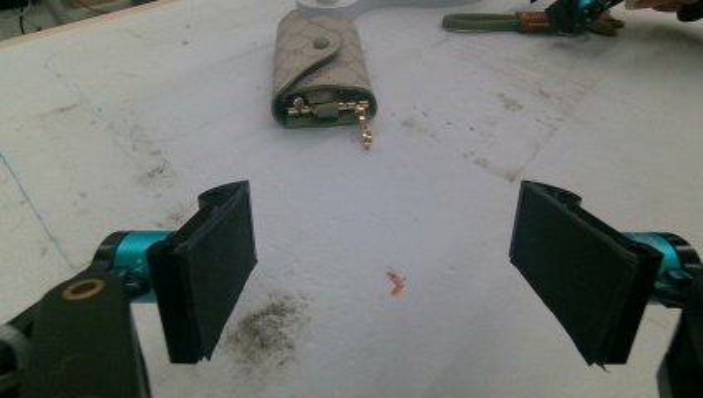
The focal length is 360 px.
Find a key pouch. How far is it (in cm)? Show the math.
Location: (324, 95)
Edges: (274, 68), (370, 86)
Apparent span = √((370 - 274)² + (86 - 68)²) = 98 px
Actual span ≈ 6.1 cm
Depth = focal length × actual span / apparent span = 360 × 6.1 / 98 = 22.4 cm
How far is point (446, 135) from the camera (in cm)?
21.7
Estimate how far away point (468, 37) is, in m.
0.315
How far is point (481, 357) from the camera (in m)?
0.130
